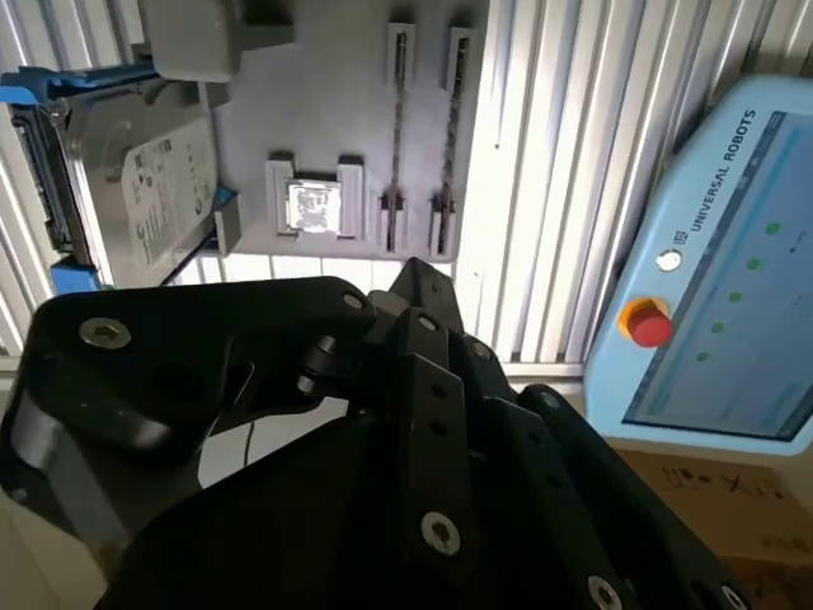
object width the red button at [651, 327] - 32 millimetres.
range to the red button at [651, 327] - 360 millimetres.
